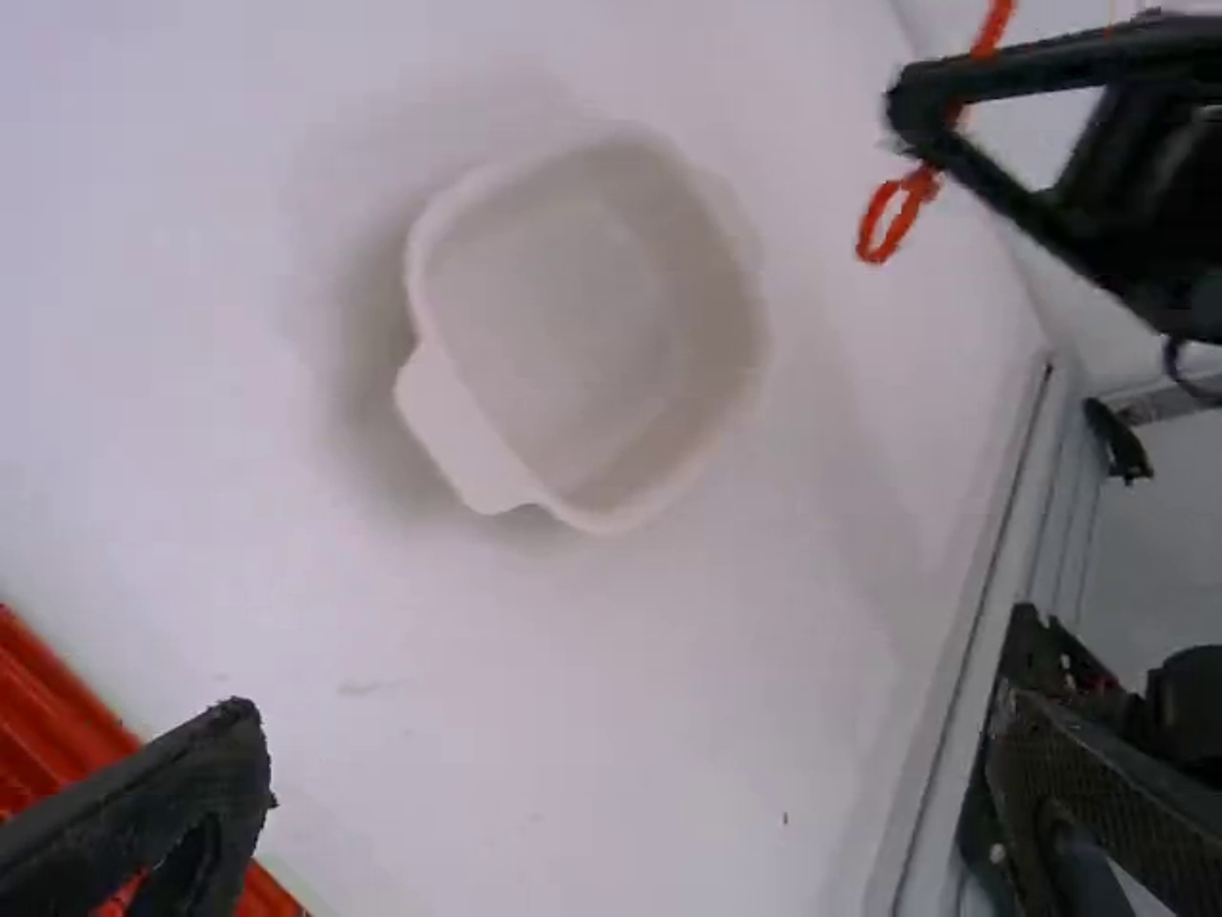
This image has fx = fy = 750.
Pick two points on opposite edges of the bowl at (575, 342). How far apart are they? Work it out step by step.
Physical span ≈ 15.1 cm
Edge pixels: (503, 158), (645, 517)
Span in pixels = √((645 - 503)² + (517 - 158)²) = 386 px
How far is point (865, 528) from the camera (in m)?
0.487
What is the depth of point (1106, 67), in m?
0.182
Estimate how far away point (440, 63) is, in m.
0.326
